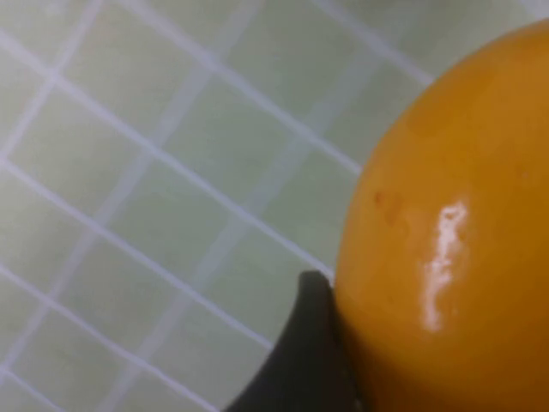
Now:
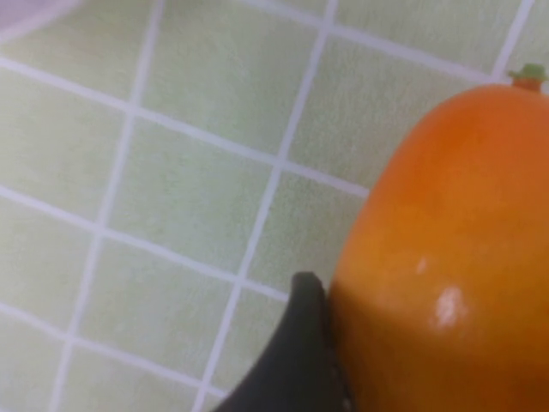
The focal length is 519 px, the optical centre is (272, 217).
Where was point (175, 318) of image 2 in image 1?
[321, 224]
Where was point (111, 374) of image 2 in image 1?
[250, 258]
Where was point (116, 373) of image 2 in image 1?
[255, 258]
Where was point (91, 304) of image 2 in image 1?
[253, 195]
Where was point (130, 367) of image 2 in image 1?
[269, 256]
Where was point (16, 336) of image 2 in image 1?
[176, 208]
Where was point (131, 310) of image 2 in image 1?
[286, 208]
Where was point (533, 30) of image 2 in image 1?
out of view
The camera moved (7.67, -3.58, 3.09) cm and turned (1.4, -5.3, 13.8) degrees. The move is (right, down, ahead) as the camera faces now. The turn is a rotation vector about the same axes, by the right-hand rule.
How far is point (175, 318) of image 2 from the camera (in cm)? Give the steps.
In image 1: (321, 224)
Lens distortion: small
Corrected for the turn = (321, 224) rotated by (-1.4, 5.3, -13.8) degrees = (371, 219)
Disparity in x = 371 − 175 = 196 px
Pixels from centre = 371 − 272 = 99 px
Depth = (focal length × move right − pixels from centre × move ahead) / disparity = (519 × 7.67 − 99 × 3.09) / 196 = (3980.73 − 305.91) / 196 = 3674.82 / 196 = 18.7 cm
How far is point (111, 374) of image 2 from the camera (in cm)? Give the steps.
In image 1: (250, 258)
Lens distortion: small
Corrected for the turn = (250, 258) rotated by (-1.4, 5.3, -13.8) degrees = (310, 269)
Disparity in x = 310 − 111 = 199 px
Pixels from centre = 310 − 272 = 38 px
Depth = (focal length × move right − pixels from centre × move ahead) / disparity = (519 × 7.67 − 38 × 3.09) / 199 = (3980.73 − 117.42) / 199 = 3863.31 / 199 = 19.4 cm
